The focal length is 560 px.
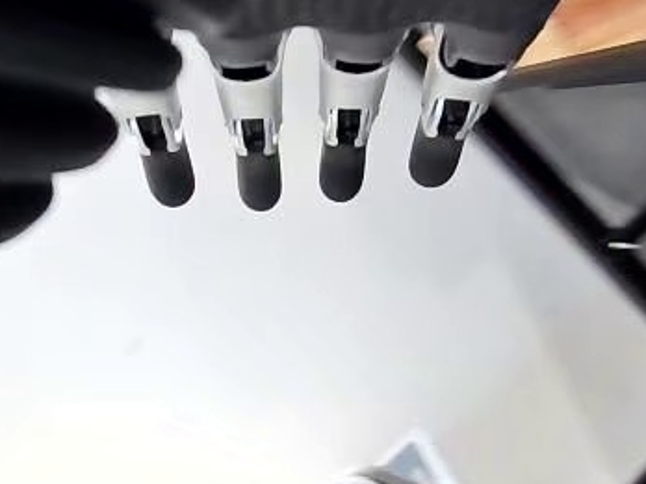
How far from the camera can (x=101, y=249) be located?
66.1 cm

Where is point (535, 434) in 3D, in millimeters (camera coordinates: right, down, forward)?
(299, 275, 817)

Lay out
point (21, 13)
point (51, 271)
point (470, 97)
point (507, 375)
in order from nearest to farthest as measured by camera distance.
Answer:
point (21, 13) → point (470, 97) → point (51, 271) → point (507, 375)

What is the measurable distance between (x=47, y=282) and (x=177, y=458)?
0.278m

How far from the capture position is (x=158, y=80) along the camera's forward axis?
0.070 meters

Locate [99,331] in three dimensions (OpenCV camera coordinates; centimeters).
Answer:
(-27.7, 11.0, 66.1)

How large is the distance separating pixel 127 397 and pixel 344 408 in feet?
0.937

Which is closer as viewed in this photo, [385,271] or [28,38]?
[28,38]

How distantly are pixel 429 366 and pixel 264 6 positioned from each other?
74.5 centimetres

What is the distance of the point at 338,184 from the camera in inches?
7.61

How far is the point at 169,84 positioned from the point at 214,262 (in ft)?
2.094

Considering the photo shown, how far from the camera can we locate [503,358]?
2.637ft

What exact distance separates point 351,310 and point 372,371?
0.088 m

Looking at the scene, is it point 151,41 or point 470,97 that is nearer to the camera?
point 151,41

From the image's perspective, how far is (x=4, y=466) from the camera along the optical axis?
634 millimetres

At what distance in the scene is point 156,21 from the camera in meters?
0.065

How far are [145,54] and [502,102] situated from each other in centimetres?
78.9

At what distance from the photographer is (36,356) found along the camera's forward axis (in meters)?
0.642

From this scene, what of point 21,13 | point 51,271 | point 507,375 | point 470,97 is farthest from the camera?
point 507,375

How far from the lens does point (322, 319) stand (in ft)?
2.411

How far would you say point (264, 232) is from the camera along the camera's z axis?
28.10 inches

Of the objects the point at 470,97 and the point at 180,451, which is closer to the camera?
the point at 470,97

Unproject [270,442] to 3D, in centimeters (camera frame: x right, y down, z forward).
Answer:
(-6.9, 26.4, 71.7)
